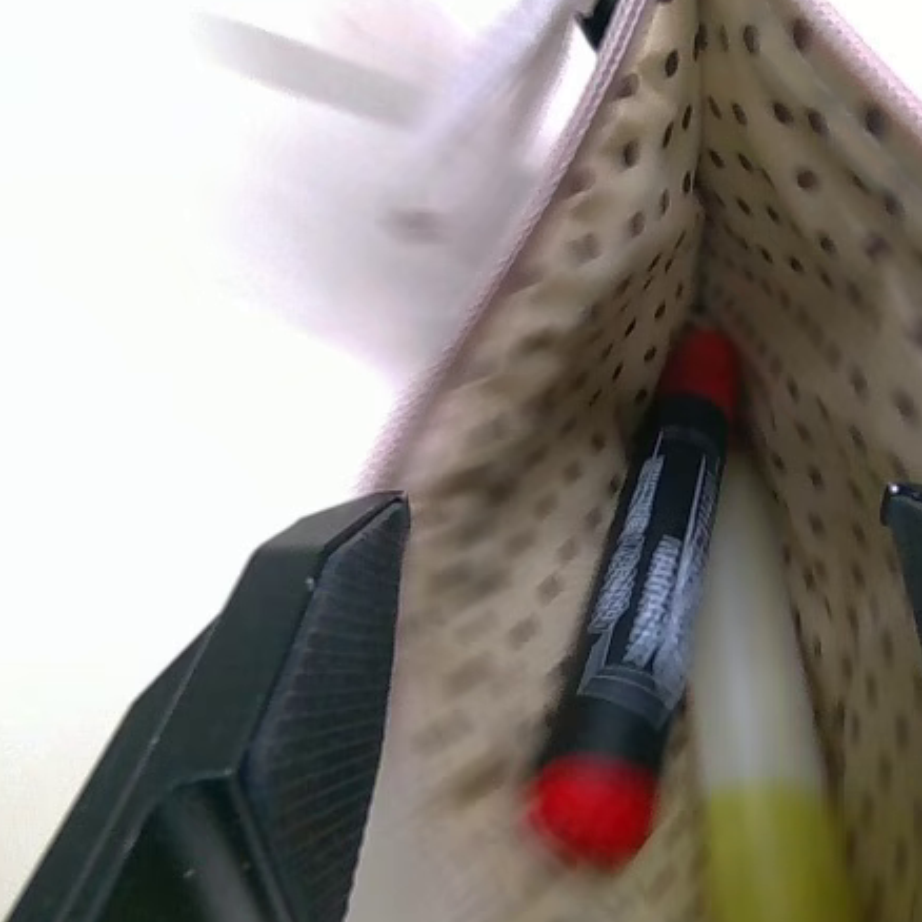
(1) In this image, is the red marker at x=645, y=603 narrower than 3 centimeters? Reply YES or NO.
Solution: YES
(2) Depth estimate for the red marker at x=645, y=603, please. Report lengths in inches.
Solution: That's 5.8 inches.
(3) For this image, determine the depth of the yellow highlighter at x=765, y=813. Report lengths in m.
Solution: The yellow highlighter at x=765, y=813 sits about 0.145 meters away.
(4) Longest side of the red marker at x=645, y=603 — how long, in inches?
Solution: Around 4.1 inches, longest side.
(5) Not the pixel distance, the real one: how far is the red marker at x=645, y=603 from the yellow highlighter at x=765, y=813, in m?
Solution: It's about 0.042 meters.
